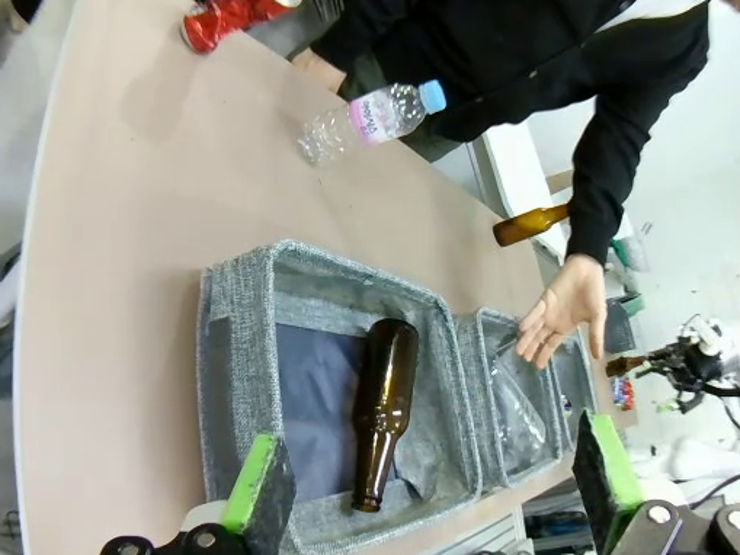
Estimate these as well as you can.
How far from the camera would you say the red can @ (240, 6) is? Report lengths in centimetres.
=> Close to 44.7 cm.
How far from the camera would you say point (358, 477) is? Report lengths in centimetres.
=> Close to 45.3 cm.
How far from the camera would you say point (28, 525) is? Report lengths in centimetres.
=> Close to 23.5 cm.
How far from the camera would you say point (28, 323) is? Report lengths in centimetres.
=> Close to 27.8 cm.
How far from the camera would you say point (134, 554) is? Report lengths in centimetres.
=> Close to 8.4 cm.
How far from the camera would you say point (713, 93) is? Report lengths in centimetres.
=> Close to 258.6 cm.
